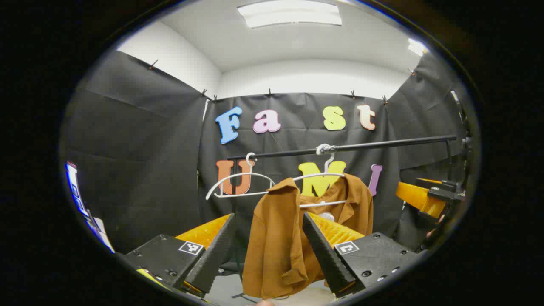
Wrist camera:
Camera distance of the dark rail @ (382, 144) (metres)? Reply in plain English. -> Seen from the camera, the dark rail @ (382, 144) lies at a depth of 0.257 m.
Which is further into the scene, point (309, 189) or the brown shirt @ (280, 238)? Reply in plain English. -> Of the two, point (309, 189) and the brown shirt @ (280, 238), the farther is point (309, 189).
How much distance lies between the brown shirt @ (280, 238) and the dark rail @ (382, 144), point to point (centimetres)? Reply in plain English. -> The real-world distance between the brown shirt @ (280, 238) and the dark rail @ (382, 144) is approximately 36.9 cm.
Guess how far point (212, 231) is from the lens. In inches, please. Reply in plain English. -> The camera is separated from point (212, 231) by 3.8 in.
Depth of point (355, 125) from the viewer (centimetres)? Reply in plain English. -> From the lens, point (355, 125) is about 86.1 cm away.
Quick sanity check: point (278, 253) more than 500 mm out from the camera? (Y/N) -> N.
